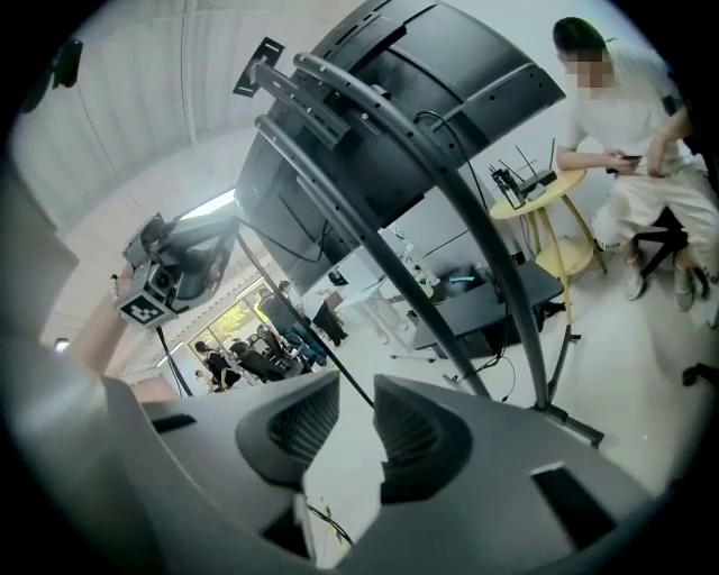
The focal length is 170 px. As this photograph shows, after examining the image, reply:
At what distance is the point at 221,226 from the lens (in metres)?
0.17

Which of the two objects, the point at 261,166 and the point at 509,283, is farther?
the point at 261,166

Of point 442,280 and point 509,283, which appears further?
point 442,280

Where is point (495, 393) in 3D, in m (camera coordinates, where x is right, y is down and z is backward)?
(0.745, 0.590, -0.674)

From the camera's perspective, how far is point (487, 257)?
30.4 cm

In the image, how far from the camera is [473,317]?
455mm

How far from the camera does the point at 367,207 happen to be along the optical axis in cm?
43.7

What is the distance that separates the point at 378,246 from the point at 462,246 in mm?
944

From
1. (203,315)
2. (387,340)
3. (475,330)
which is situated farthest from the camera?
(203,315)

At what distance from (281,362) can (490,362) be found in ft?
7.56

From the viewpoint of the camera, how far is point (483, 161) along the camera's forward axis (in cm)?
88.0

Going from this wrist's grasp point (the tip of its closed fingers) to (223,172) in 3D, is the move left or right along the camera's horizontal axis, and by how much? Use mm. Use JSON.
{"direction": "left", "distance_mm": 1753}

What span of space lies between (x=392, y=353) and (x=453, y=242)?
1179mm

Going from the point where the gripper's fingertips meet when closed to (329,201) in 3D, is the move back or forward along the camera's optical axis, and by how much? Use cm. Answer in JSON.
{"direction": "forward", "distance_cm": 27.0}

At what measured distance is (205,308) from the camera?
403.2 centimetres

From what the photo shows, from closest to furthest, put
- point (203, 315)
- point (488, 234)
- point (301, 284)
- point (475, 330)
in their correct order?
point (488, 234) → point (475, 330) → point (301, 284) → point (203, 315)

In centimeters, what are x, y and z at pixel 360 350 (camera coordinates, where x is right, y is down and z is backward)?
(2.5, 90.2, -222.1)

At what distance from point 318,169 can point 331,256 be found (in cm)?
29.0

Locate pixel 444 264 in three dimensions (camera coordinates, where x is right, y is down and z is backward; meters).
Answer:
(0.632, -0.149, -1.165)

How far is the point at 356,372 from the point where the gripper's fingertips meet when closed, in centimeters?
196.8

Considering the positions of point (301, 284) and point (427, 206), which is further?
point (427, 206)

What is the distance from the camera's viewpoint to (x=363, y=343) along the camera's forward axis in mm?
2353

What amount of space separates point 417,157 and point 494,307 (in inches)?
17.70

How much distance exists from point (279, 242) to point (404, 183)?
0.57 meters

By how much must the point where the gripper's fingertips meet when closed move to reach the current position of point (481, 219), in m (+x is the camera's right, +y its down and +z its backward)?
(0.241, -0.177, -0.164)

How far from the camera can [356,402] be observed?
139.1 centimetres

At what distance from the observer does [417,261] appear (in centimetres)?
210.1
